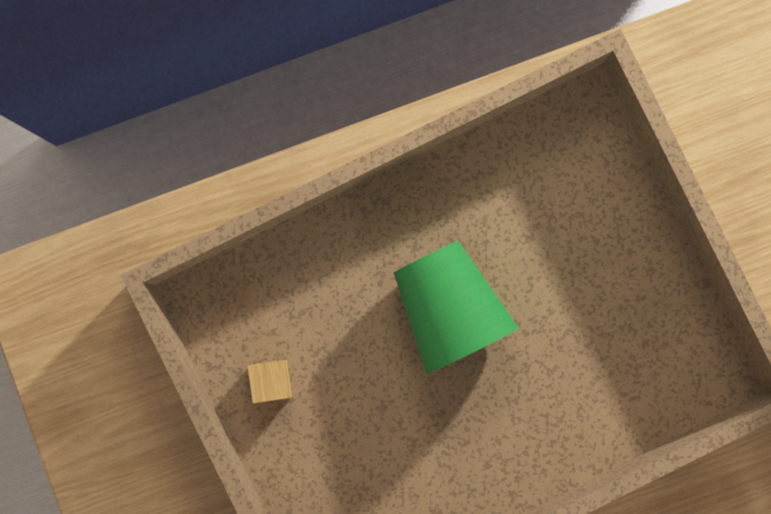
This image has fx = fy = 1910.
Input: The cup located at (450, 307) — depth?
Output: 1.37 m
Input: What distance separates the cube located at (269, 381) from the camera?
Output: 1.41 m
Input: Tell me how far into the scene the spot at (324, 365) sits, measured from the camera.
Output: 1.44 m
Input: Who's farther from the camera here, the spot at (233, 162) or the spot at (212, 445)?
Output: the spot at (233, 162)
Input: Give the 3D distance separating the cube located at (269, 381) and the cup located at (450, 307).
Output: 0.15 m
